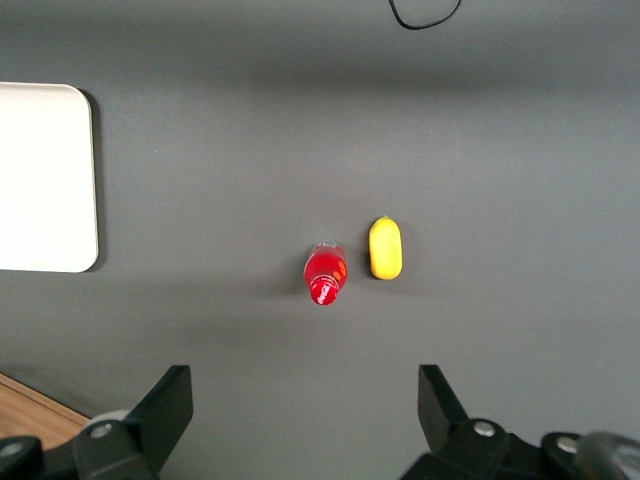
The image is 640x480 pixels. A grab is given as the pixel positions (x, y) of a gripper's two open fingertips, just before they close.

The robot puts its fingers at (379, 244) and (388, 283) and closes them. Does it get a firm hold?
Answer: No

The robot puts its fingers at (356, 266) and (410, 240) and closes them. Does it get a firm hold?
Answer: No

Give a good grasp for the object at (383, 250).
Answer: [[361, 248], [404, 245]]

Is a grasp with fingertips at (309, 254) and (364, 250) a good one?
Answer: No

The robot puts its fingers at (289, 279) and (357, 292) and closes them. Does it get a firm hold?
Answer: Yes

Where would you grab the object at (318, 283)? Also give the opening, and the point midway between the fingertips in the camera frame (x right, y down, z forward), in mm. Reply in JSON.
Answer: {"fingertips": [[293, 280], [353, 277]], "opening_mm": 65, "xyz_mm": [-1, 42, 417]}

